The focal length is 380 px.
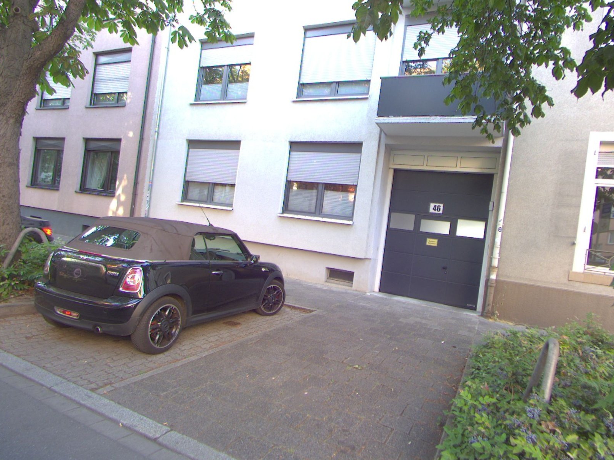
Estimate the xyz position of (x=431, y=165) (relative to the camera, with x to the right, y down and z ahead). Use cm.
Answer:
(300, -150, 893)

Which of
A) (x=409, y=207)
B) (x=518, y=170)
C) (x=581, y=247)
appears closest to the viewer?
(x=581, y=247)

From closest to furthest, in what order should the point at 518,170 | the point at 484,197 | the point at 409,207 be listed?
the point at 518,170, the point at 484,197, the point at 409,207

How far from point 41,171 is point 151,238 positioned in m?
15.3

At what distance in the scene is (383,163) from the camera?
899 centimetres

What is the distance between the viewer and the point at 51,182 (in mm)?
15791

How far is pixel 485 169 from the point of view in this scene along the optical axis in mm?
8321

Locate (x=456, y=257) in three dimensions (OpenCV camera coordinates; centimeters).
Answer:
(351, 62, 866)

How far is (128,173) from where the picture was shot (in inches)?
518

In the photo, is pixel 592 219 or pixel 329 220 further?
pixel 329 220

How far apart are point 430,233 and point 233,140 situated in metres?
6.07

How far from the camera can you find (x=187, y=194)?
1208 cm

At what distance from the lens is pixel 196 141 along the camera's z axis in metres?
11.9

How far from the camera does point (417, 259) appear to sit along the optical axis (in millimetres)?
9080

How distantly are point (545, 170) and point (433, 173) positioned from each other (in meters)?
2.40

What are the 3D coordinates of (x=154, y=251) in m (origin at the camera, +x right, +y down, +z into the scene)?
(-1.69, 0.23, 4.33)

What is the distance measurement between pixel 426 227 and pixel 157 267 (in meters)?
6.64

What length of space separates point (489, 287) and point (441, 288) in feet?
4.16

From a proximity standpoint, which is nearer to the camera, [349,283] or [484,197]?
[484,197]

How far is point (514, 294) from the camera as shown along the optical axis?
7.44m

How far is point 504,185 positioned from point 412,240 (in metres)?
2.41

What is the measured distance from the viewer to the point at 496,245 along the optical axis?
761 centimetres

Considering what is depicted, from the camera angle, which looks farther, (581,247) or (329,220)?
(329,220)
